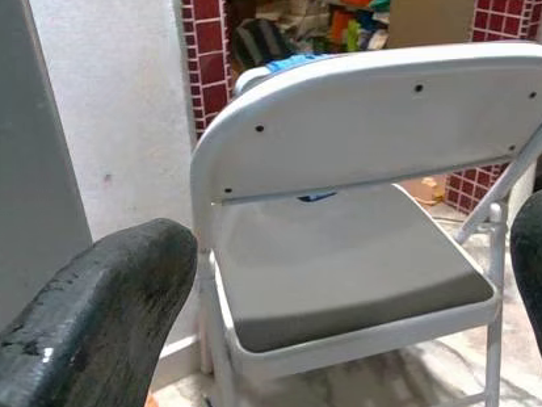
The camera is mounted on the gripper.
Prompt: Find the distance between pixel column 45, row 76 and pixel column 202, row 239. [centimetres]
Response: 29.2 cm

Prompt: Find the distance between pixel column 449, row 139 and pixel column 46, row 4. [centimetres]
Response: 56.0 cm

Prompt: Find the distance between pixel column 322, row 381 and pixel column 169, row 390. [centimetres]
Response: 31.5 cm

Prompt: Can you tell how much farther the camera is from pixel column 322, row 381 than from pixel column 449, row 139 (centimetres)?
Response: 50.2 cm

